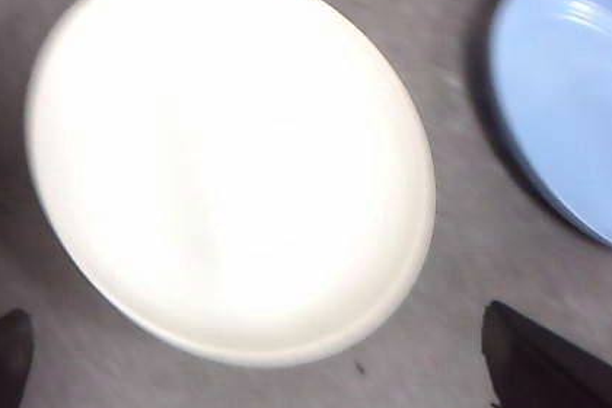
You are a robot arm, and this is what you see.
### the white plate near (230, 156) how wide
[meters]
I'd say 0.210 meters.

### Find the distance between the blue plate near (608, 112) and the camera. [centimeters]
I'd estimate 45.3 centimeters.

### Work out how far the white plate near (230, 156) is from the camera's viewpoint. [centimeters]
Looks like 34.3 centimeters.

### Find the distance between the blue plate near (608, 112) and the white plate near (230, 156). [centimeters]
approx 27.7 centimeters

